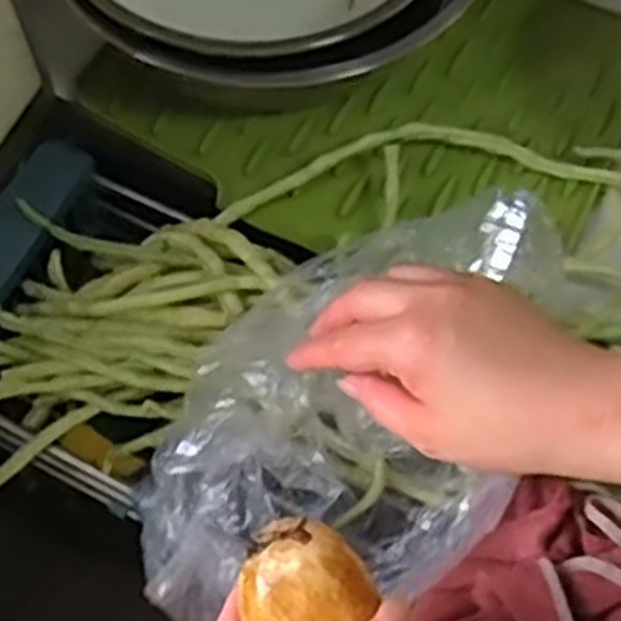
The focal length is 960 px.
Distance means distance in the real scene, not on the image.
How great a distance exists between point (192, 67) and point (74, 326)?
172 mm

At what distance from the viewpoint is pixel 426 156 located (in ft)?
2.21

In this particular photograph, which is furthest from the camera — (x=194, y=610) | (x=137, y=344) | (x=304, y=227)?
(x=304, y=227)

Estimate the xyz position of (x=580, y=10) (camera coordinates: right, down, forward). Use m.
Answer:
(0.196, -0.217, 0.734)

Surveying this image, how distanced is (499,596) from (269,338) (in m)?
0.20

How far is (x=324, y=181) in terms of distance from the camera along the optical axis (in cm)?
64.6

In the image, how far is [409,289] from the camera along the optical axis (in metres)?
0.43

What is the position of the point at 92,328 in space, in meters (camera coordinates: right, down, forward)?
(-0.134, 0.011, 0.582)

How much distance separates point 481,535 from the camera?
52.8 centimetres

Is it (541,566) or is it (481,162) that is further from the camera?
(481,162)

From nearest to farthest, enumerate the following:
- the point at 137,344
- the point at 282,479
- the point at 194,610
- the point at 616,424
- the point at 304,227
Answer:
1. the point at 616,424
2. the point at 194,610
3. the point at 282,479
4. the point at 137,344
5. the point at 304,227

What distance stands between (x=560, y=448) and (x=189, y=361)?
24.7 centimetres

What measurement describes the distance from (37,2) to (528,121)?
34.0 cm

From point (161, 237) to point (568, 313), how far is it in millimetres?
261

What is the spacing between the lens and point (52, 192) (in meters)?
0.65

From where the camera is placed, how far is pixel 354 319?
45.1cm

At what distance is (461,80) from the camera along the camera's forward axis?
2.281 feet

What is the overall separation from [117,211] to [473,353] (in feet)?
1.18

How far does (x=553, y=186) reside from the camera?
0.66m

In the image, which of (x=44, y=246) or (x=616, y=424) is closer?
(x=616, y=424)

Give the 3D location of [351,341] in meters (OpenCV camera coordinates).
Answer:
(0.018, 0.014, 0.431)

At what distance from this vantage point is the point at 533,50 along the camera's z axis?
2.390 feet

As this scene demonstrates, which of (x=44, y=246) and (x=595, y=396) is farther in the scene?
(x=44, y=246)
